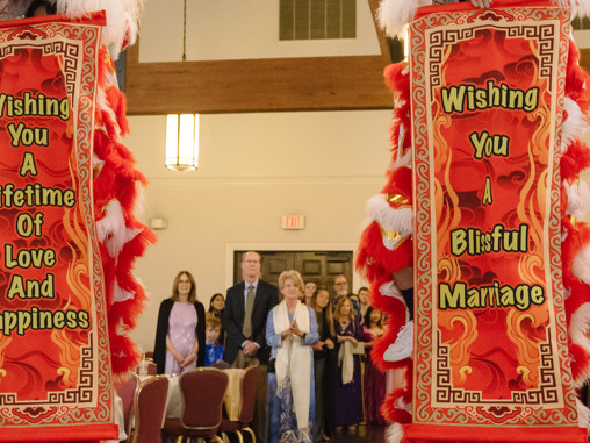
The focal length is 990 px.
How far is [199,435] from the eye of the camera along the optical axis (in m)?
6.20

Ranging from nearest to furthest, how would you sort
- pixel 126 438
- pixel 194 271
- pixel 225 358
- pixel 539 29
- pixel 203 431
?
pixel 539 29
pixel 126 438
pixel 203 431
pixel 225 358
pixel 194 271

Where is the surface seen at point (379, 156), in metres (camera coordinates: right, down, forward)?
(1.09, -0.84, 13.18)

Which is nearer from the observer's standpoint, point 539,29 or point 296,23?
point 539,29

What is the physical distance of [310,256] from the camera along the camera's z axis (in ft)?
43.3

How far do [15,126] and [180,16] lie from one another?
1107 cm

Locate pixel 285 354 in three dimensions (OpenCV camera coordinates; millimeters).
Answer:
(-74, 975, 7258)

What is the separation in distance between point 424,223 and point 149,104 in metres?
6.64

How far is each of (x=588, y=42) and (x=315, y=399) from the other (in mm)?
7227

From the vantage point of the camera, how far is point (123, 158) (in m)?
3.20

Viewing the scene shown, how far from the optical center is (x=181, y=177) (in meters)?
13.6

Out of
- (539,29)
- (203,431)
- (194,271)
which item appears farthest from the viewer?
(194,271)

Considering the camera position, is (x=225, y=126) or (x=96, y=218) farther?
(x=225, y=126)

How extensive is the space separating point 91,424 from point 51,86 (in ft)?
3.42

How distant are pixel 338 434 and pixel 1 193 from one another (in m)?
7.58

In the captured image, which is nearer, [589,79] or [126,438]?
[589,79]

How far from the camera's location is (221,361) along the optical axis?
8.95 m

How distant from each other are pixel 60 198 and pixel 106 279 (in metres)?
0.32

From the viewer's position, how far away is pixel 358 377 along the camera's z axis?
10.8 m

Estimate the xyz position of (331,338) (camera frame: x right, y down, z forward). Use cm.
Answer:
(32, 104, 873)

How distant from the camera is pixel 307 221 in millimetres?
13236

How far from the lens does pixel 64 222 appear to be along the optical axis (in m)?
3.05

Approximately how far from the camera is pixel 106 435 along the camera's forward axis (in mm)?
2953
